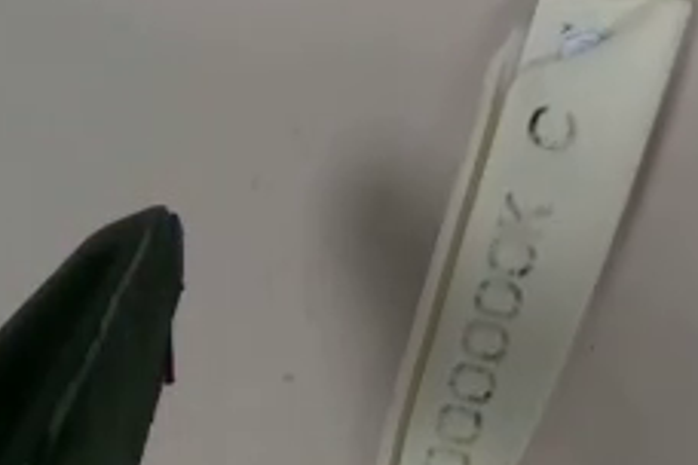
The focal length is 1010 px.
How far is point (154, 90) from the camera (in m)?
0.154
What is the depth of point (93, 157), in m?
0.155
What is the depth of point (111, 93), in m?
0.154
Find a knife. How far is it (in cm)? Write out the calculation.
Location: (574, 87)
Opposite edges: (473, 142), (630, 196)
Apparent size = √((630 - 473)² + (196 - 142)²) = 166 px
True size ≈ 2.5 cm
Distance = focal length × true size / apparent size = 1010 × 2.5 / 166 = 15.2 cm
